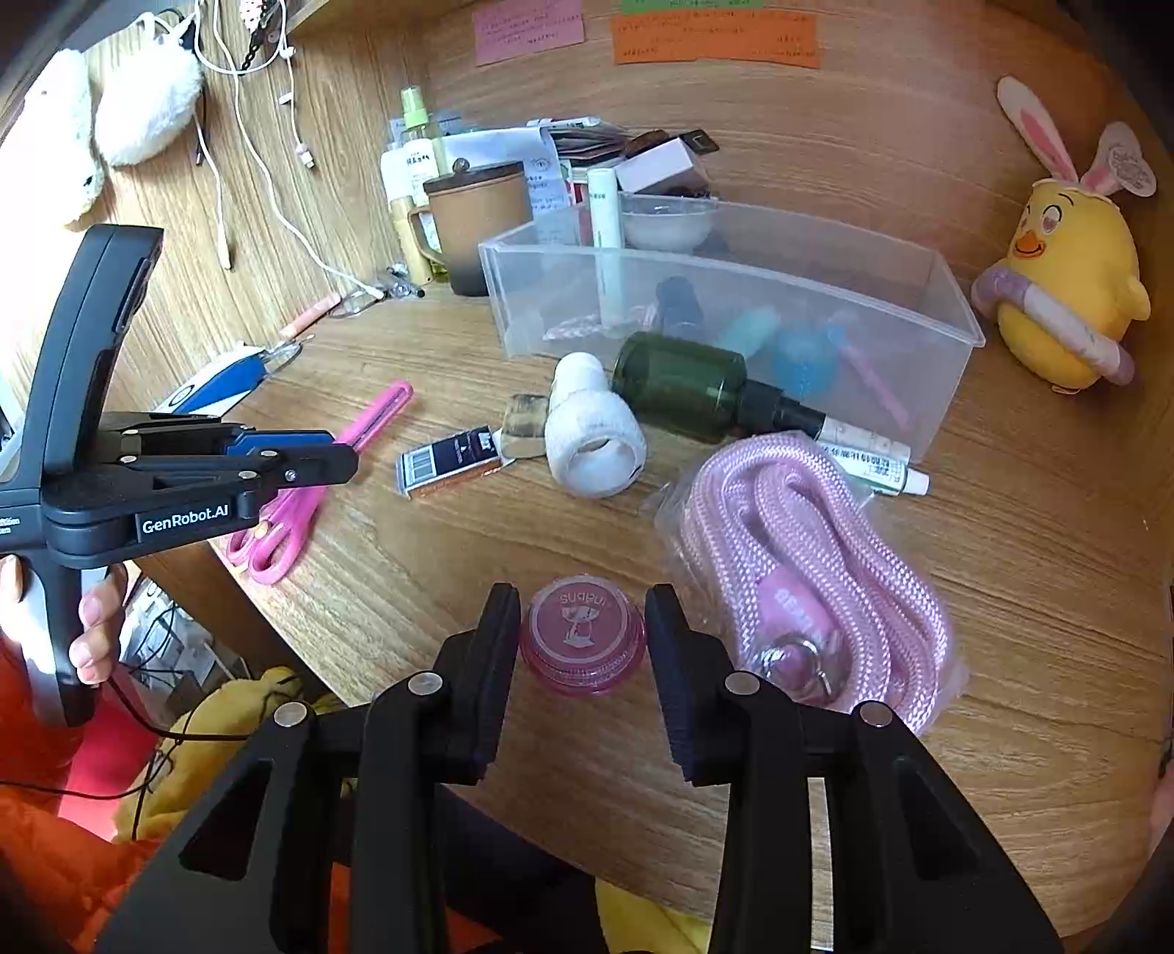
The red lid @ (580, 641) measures 30 mm across.
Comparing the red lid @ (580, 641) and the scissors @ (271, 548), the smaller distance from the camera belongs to the red lid.
